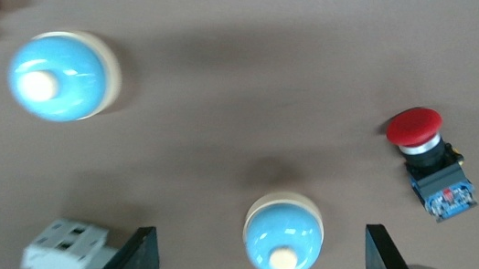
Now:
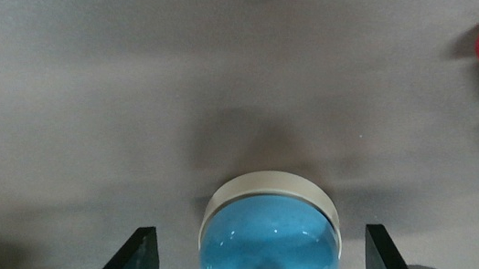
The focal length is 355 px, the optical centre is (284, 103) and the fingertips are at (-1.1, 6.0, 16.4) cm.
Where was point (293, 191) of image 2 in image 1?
[299, 202]
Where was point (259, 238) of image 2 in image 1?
[281, 226]
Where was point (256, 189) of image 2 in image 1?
[279, 200]
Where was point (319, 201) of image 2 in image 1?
[312, 207]
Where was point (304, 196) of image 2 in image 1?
[304, 204]
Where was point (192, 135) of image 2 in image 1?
[245, 170]
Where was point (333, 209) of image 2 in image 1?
[319, 212]
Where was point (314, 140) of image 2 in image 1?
[309, 174]
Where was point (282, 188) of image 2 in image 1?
[293, 199]
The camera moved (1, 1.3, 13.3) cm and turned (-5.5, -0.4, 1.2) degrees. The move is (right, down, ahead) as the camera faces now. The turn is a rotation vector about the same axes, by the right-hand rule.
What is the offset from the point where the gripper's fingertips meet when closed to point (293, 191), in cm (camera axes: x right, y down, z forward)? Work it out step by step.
Match in image 1: (299, 202)
Lens distortion: small
Without the rotation = (299, 202) rotated by (5.5, 0.4, -1.2) degrees = (303, 166)
Shift in y = 166 − 191 = -25 px
Pixels from centre = 166 − 103 = 63 px
Depth = (focal length × move down − pixels from centre × move ahead) / shift = (355 × 1.3 − 63 × 13.3) / (-25) = (461.5 − 837.9) / (-25) = -376.4 / (-25) = 15.1 cm
Right of the camera = (x − centre x) × depth / focal length = (293 − 284) × 15.1 / 355 = 0.4 cm
Down from the camera = (y − centre y) × depth / focal length = (191 − 103) × 15.1 / 355 = 3.7 cm
From the fingertips = (right, down, depth) − fingertips = (0.4, 3.7, 15.1) − (-1.1, 6.0, 16.4) = (1.5, -2.3, -1.3) cm
Would the fingertips close on that exact spot? no
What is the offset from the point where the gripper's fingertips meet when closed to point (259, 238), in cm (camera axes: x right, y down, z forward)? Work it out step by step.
Match in image 1: (281, 226)
Lens distortion: small
Without the rotation = (281, 226) rotated by (5.5, 0.4, -1.2) degrees = (286, 189)
Shift in y = 189 − 238 = -49 px
Pixels from centre = 189 − 103 = 86 px
Depth = (focal length × move down − pixels from centre × move ahead) / shift = (355 × 1.3 − 86 × 13.3) / (-49) = (461.5 − 1143.8) / (-49) = -682.3 / (-49) = 13.9 cm
Right of the camera = (x − centre x) × depth / focal length = (259 − 284) × 13.9 / 355 = -1.0 cm
Down from the camera = (y − centre y) × depth / focal length = (238 − 103) × 13.9 / 355 = 5.3 cm
From the fingertips = (right, down, depth) − fingertips = (-1.0, 5.3, 13.9) − (-1.1, 6.0, 16.4) = (0.1, -0.7, -2.5) cm
Would the fingertips close on that exact spot? yes
